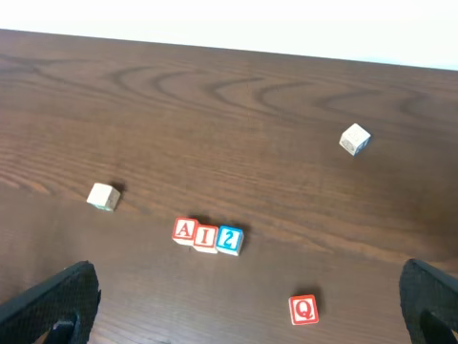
Give me the range from the camera to the cube near (302,306).
1. 14 inches 2. 28 inches
1
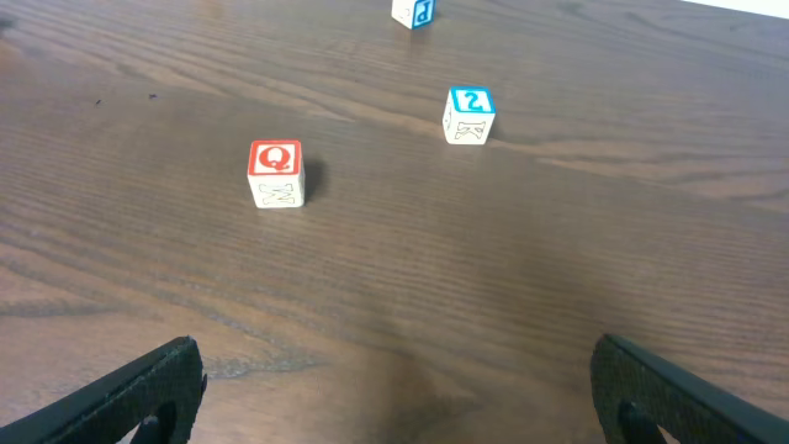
Give me the range from the camera to the cube near (275,174).
1. 4 inches 2. 9 inches
2
